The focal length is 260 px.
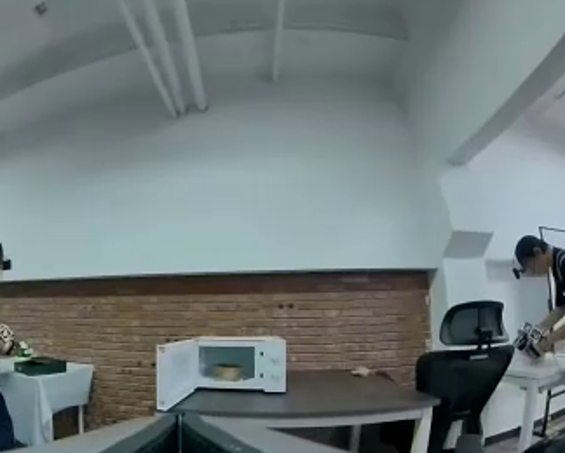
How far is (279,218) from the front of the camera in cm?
180.1

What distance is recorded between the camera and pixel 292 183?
1903 mm

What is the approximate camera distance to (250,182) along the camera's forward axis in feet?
6.108

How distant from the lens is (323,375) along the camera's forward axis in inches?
58.14

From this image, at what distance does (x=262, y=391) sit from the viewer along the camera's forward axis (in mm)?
1092

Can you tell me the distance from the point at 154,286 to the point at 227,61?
6.140 feet

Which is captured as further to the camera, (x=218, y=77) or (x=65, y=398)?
(x=218, y=77)

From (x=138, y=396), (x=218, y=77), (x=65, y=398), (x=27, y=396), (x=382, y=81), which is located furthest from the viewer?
(x=382, y=81)

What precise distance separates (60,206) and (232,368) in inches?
70.71

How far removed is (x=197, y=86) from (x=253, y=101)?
47.4 cm

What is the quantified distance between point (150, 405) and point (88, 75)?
2.662 m

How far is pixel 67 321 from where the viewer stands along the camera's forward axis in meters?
1.409

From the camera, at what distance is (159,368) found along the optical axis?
2.498ft

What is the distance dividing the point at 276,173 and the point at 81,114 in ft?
6.039

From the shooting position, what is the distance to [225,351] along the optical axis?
1.258 m

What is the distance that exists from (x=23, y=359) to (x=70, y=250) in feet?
2.844

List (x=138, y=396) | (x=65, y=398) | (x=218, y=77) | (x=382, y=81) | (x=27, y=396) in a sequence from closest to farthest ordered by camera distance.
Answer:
1. (x=27, y=396)
2. (x=65, y=398)
3. (x=138, y=396)
4. (x=218, y=77)
5. (x=382, y=81)

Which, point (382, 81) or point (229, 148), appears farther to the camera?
point (382, 81)

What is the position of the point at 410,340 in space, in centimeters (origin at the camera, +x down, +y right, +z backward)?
(74.7, 94.8, -180.3)

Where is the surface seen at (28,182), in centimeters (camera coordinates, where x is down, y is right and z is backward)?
(-52.4, -211.4, -161.6)

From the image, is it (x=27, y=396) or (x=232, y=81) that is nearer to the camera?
(x=27, y=396)

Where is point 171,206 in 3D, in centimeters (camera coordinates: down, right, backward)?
(-15.9, -74.2, -171.8)

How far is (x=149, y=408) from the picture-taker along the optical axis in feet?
4.341
